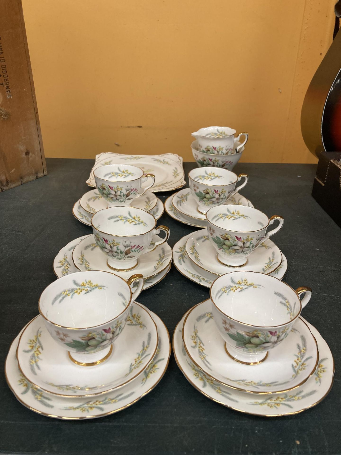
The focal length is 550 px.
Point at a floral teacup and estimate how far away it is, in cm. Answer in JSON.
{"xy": [88, 312], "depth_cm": 49.7}
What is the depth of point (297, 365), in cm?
46.4
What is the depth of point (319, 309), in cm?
55.3
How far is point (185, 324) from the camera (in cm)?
49.5
